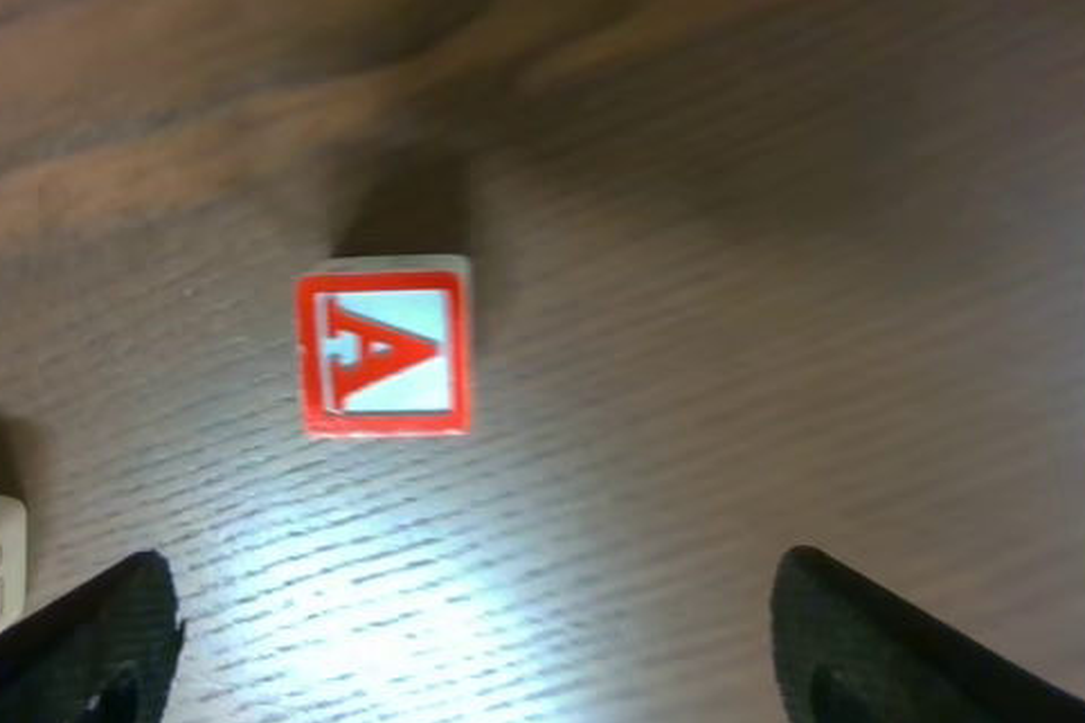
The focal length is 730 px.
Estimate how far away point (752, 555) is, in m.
0.166
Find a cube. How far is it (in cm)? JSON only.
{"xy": [383, 307], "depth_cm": 12.6}
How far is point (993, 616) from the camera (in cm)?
16.8
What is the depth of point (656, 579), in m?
0.167
